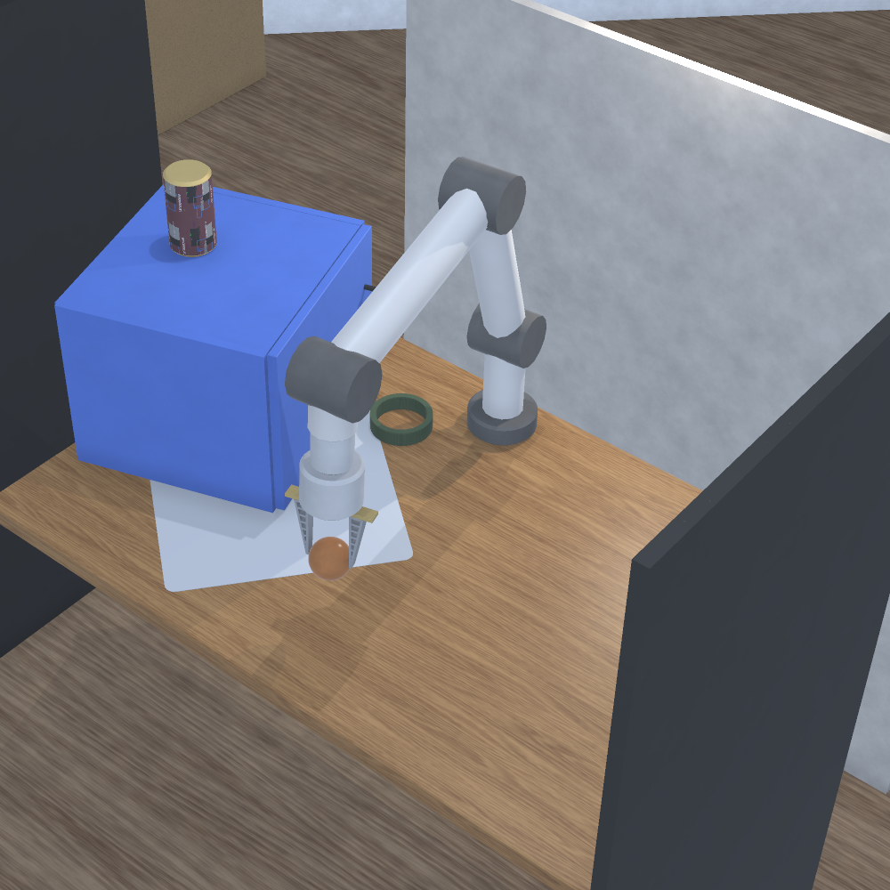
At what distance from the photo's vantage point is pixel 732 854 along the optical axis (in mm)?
2336

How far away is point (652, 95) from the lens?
2.565 metres

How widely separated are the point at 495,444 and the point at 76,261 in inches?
32.12

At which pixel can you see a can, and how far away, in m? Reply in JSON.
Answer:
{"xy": [190, 207], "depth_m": 2.404}

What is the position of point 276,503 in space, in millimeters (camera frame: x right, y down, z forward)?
(-236, 82, 2467)

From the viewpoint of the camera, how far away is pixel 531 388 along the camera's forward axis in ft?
10.042

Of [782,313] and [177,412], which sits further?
[782,313]

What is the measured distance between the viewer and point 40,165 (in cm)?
275.7

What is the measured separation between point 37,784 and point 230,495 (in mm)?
816

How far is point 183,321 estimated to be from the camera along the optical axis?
234.7cm

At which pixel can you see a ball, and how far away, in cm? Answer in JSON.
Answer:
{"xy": [329, 558], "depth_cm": 224.0}

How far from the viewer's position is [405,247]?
10.120 feet

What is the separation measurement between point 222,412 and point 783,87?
115.30 inches

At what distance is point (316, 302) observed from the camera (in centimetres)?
238.8

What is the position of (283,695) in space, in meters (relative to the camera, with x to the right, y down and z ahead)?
(-0.203, 0.315, 2.216)

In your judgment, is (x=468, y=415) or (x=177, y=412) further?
(x=468, y=415)

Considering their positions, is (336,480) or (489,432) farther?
(489,432)

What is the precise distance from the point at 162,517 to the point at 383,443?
0.346 m

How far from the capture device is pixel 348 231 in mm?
2518
